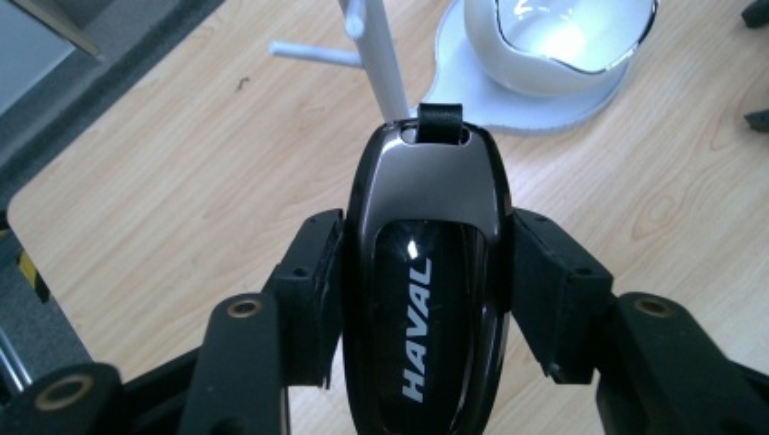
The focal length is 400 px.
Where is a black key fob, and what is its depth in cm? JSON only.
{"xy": [428, 247], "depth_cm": 9.3}
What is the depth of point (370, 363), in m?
0.096
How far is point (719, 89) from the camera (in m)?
0.323
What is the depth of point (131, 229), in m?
0.383
